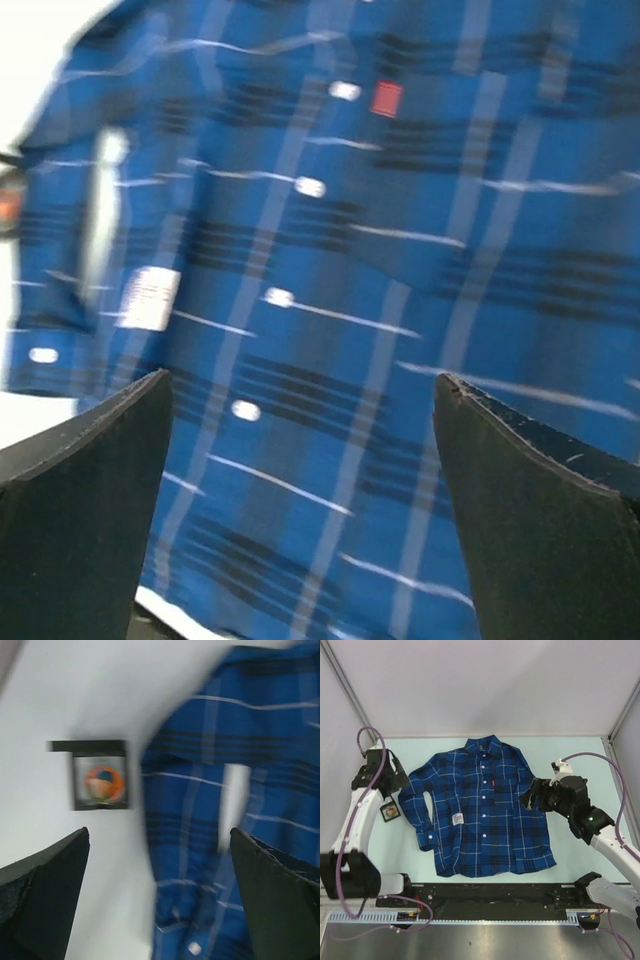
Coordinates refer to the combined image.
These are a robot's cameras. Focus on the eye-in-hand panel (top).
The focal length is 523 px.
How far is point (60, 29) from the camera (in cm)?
57.5
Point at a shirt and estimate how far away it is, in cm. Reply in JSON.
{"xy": [406, 267], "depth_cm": 34.1}
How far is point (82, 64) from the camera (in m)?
0.49
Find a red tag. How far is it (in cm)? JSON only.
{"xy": [386, 97], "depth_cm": 36.7}
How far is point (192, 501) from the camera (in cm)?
37.9
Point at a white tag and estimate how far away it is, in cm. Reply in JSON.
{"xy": [148, 296], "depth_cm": 39.0}
